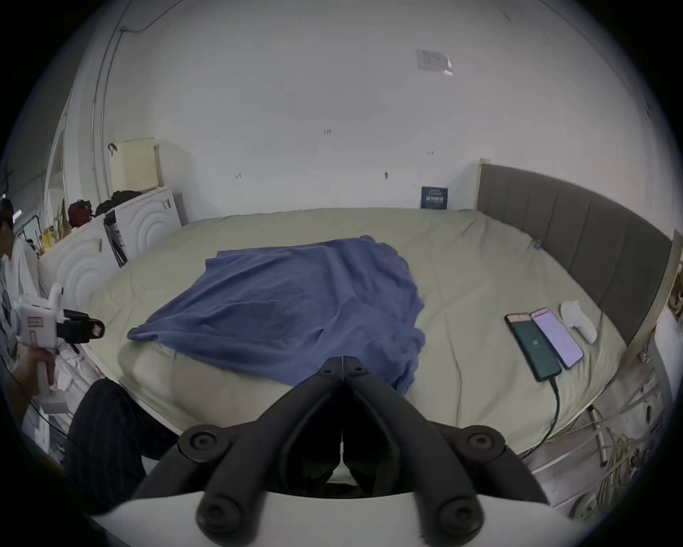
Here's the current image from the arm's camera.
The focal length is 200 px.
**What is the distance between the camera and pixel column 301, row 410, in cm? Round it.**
It's 6 cm away.

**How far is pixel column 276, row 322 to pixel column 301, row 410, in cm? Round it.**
My estimate is 32 cm.

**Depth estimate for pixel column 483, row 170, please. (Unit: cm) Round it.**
About 88 cm.

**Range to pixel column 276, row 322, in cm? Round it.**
It's roughly 36 cm from the lens.

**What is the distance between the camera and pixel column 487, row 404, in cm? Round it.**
Approximately 20 cm.

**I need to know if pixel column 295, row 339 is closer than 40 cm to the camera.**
yes

